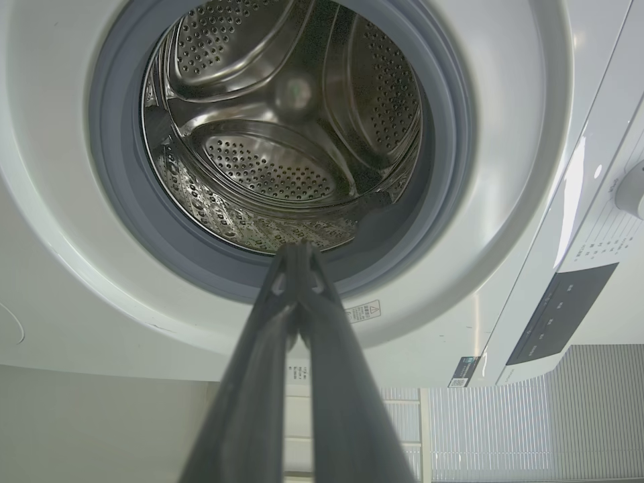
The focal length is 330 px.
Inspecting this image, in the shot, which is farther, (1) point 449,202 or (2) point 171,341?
(2) point 171,341

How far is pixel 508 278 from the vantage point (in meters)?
0.350

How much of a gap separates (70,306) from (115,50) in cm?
29.5

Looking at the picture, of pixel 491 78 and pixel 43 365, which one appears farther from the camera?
pixel 43 365

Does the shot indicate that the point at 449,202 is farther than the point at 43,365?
No

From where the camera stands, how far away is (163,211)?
36.8 cm

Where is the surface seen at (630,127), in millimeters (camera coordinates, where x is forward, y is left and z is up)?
(268, -251, 93)

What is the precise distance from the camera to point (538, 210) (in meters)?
0.304

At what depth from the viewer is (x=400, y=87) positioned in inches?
22.79

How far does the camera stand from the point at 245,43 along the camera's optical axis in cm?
56.3

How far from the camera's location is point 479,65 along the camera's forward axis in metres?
0.254

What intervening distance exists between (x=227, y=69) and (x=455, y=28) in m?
0.462

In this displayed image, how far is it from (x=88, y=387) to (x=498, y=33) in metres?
0.952

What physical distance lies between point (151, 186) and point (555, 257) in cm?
43.7

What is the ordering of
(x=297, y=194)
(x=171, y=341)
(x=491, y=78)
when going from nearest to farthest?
(x=491, y=78)
(x=171, y=341)
(x=297, y=194)

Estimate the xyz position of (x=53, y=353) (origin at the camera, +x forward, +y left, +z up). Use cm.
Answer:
(42.4, 36.5, -15.4)

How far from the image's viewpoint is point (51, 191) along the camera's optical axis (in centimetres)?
30.6

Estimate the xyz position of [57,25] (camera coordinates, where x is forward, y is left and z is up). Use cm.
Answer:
(23.1, 20.4, 16.8)

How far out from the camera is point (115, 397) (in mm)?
821

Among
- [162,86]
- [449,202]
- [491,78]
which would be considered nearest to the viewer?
[491,78]

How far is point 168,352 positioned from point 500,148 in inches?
17.03

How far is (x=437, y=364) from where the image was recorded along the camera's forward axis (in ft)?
1.397

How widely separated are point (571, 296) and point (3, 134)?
1.941 feet
